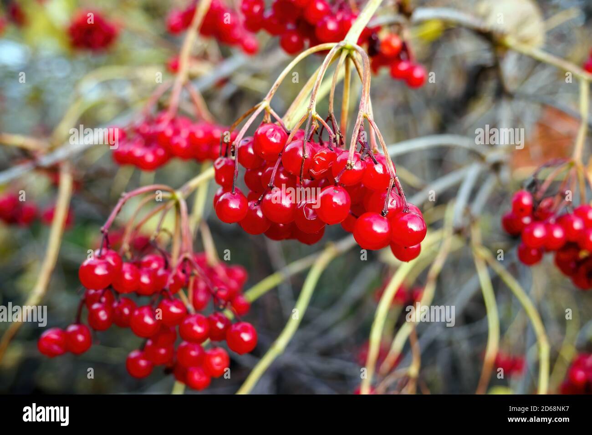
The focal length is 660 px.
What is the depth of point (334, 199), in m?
0.15
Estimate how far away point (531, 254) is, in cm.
22.2
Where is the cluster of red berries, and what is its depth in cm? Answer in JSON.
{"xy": [160, 314], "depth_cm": 18.9}
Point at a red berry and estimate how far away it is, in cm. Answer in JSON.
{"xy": [278, 206], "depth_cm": 15.3}
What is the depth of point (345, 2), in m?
0.21
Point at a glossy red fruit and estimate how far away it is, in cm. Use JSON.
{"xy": [333, 204], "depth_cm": 14.9}
